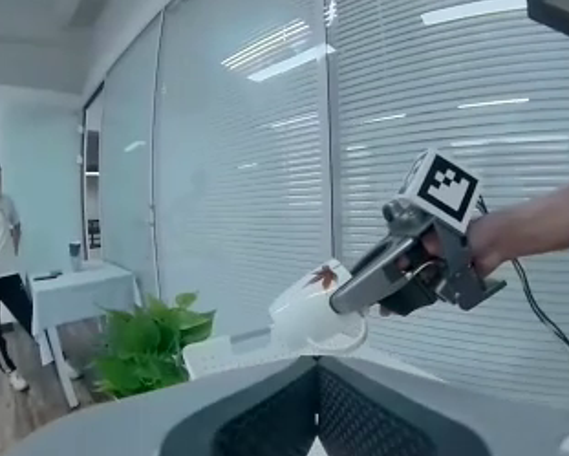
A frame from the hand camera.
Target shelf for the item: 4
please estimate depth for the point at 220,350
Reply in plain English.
Roughly 47cm.
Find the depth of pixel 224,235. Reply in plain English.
I'd say 110cm.
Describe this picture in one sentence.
A hand-held gripper with a black-and-white marker cube holds a white mug with a leaf design in an office with blinds behind glass, a green plant, and a person standing near a table on the left.
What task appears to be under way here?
Handling a white mug with a gripper.
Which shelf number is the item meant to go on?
The item is meant to go on shelf 4.
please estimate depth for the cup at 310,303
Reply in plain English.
Approximately 27cm.
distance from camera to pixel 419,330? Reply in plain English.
Somewhere near 64cm.
